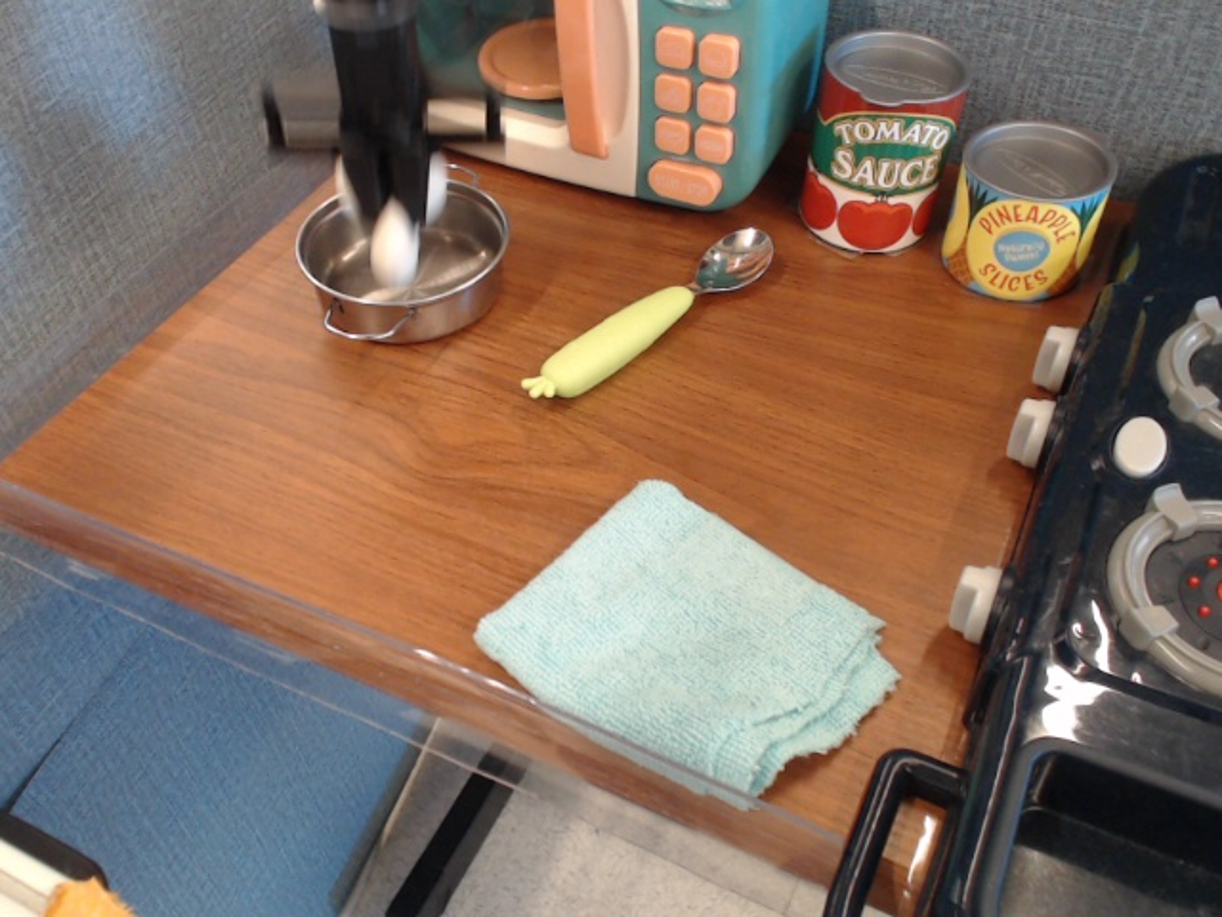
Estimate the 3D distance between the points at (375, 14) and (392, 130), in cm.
6.4
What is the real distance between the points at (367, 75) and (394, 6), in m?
0.035
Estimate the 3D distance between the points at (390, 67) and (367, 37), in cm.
1.5
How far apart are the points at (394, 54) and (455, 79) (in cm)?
3.2
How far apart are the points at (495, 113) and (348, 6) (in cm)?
7.9
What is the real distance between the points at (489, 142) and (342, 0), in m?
0.088
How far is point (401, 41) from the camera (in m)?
0.449
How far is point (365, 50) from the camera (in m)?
0.451
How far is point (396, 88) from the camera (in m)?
0.465
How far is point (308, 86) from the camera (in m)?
0.472
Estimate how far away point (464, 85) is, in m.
0.475
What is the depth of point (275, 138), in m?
0.488
